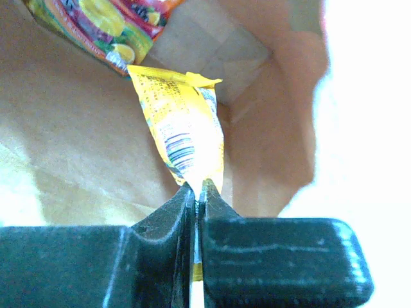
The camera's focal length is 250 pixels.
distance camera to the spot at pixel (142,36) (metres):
0.32
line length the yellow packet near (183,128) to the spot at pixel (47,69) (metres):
0.23
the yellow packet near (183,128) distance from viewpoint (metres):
0.13
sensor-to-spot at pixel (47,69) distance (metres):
0.27
